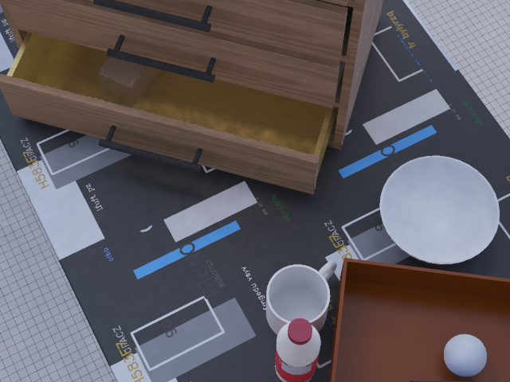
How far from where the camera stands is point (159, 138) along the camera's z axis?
1.39 m

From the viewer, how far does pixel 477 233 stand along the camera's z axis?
4.530ft

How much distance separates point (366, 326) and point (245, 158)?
292 mm

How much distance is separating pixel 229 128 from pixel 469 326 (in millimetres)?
457

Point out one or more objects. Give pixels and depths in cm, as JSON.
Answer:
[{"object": "ball", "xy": [464, 355], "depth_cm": 126.0}, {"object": "bottle", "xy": [297, 351], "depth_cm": 118.4}]

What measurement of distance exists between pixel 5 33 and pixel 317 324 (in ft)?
2.31

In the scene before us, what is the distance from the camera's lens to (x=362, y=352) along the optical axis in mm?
1319

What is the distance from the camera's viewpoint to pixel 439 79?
1512mm

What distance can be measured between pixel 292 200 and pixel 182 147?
0.18m

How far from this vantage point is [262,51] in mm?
1261

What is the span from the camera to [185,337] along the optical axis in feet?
4.37

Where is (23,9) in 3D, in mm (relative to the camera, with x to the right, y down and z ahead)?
(-324, -254, 1344)

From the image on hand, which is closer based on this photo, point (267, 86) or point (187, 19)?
point (187, 19)

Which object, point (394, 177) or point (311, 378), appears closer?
point (311, 378)

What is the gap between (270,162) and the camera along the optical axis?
135.9 cm

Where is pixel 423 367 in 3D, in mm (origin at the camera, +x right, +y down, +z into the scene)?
(230, 241, 1310)

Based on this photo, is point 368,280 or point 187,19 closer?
point 187,19

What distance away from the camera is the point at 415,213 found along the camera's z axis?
55.43 inches
